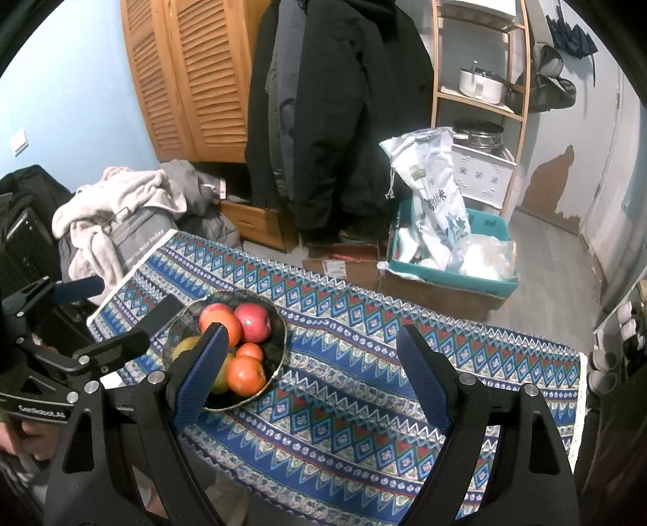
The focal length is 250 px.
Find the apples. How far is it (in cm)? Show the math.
Pixel: (253, 321)
Endpoints: (247, 302), (259, 343)
Apparent size = √((259 - 247)² + (343 - 302)²) = 43 px
Actual size ≈ 7.4 cm
Distance from the camera = focal length · actual size / apparent size = 250 · 7.4 / 43 = 43.0 cm
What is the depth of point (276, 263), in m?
0.549
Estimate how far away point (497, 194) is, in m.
0.598
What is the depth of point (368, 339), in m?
0.409
